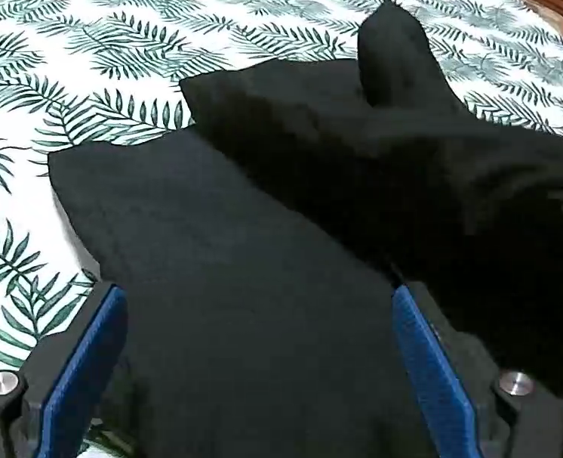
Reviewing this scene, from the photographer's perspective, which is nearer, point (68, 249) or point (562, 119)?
point (68, 249)

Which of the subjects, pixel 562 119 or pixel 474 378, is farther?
pixel 562 119

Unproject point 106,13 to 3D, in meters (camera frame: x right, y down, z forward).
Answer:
(-0.233, -0.283, 0.544)

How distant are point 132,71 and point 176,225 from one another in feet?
0.840

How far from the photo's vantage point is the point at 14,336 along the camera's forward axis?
0.200 m

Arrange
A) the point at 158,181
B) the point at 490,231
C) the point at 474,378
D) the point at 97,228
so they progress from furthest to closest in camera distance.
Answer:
1. the point at 158,181
2. the point at 97,228
3. the point at 490,231
4. the point at 474,378

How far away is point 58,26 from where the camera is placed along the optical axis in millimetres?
498

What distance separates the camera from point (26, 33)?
1.547 ft

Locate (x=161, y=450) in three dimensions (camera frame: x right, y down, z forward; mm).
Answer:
(-42, 82, 153)

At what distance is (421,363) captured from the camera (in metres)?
0.101

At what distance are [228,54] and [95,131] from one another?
0.211 meters

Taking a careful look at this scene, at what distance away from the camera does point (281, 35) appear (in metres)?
0.571

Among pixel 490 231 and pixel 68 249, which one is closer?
pixel 490 231

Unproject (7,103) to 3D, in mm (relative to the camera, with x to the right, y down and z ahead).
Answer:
(-244, -107, 353)

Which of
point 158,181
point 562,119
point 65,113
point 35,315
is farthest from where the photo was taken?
point 562,119

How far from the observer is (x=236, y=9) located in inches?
24.46

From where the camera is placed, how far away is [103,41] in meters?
0.459

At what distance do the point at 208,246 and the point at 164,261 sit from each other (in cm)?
2.5

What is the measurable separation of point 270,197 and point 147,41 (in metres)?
0.329

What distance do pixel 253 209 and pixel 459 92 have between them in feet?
1.231

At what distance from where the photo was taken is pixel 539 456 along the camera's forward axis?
0.203 feet

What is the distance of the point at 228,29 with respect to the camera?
22.09 inches

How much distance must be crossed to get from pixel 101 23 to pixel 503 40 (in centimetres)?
66.0
